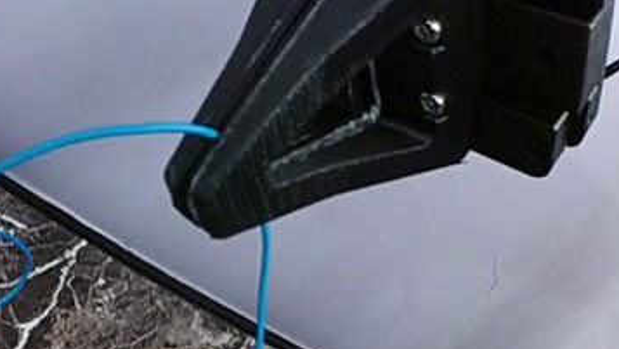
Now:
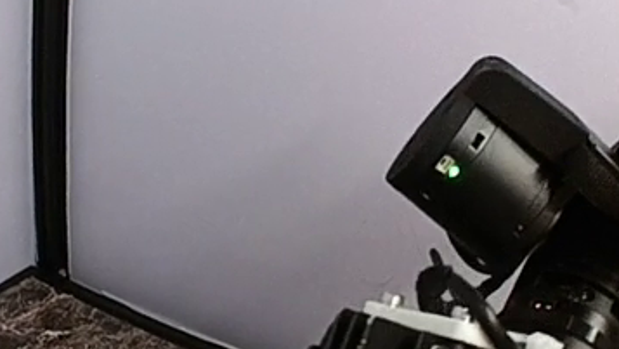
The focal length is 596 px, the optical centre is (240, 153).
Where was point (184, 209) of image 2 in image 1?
[47, 57]
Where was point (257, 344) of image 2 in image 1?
[95, 212]
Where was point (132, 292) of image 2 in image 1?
out of view
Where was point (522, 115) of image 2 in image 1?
moved
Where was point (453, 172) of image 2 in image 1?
moved
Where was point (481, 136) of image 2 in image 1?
moved
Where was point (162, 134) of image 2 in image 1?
out of view
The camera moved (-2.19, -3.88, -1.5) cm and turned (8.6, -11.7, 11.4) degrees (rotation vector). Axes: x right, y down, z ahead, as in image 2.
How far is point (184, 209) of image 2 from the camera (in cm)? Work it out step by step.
Same point in image 1: (47, 57)
Lens distortion: too large to triangulate
Depth ≈ 63.2 cm
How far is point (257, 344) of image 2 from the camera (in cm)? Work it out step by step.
Same point in image 1: (95, 212)
Lens distortion: too large to triangulate
Depth ≈ 63.8 cm
